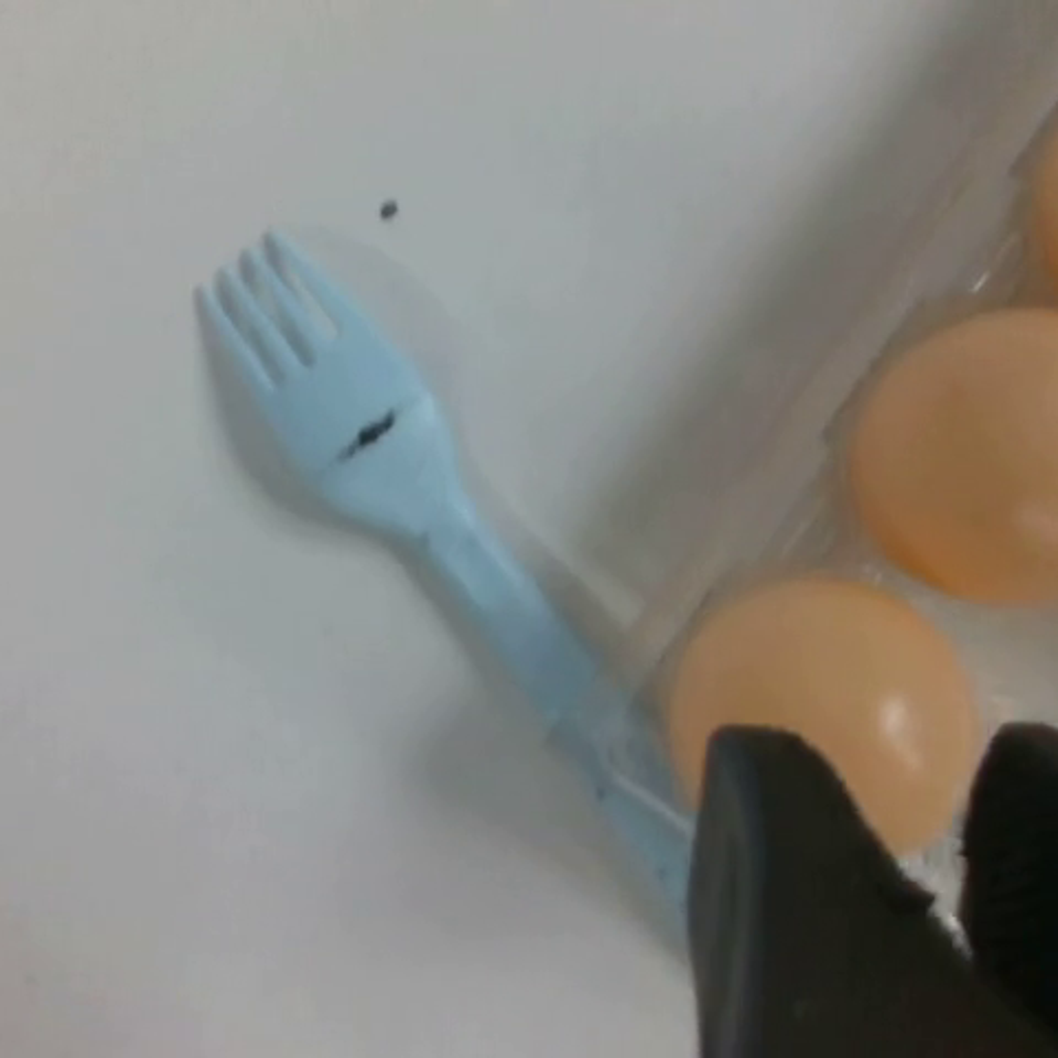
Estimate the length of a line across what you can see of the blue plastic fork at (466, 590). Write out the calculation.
True span ≈ 14.0 cm
Edges: (246, 252), (680, 917)
Span in the image = √((680 − 246)² + (917 − 252)²) = 794 px
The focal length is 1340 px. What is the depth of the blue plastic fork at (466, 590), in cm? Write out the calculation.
Depth = focal length × true span / span in the image = 1340 × 14.0 / 794 = 23.6 cm
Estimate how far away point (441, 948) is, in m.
0.251
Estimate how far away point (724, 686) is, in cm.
19.0
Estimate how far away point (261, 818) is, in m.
0.244
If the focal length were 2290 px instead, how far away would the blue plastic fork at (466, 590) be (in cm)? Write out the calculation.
Depth = focal length × true span / span in the image = 2290 × 14.0 / 794 = 40.4 cm
